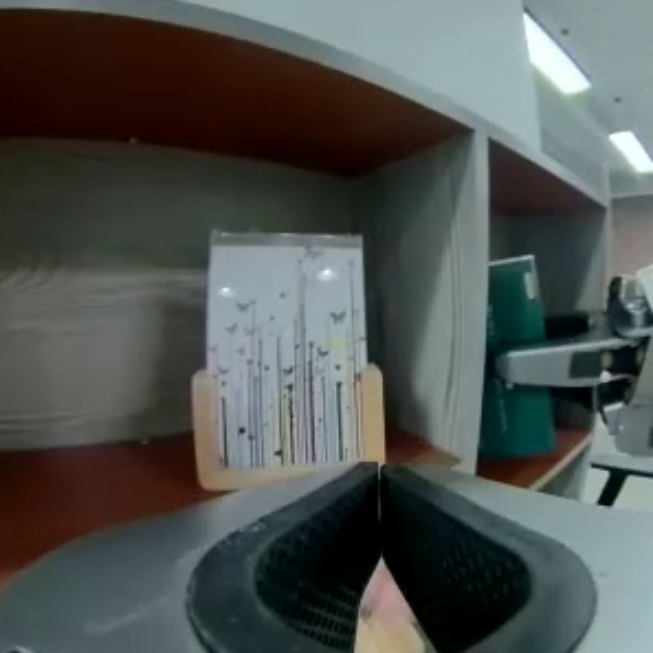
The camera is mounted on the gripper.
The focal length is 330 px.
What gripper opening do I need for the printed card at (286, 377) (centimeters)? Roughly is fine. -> approximately 9 centimeters
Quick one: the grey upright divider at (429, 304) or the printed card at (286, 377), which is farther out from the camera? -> the grey upright divider
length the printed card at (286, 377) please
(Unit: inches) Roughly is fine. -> approximately 5 inches
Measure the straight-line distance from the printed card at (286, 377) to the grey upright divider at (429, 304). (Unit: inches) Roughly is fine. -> approximately 4 inches
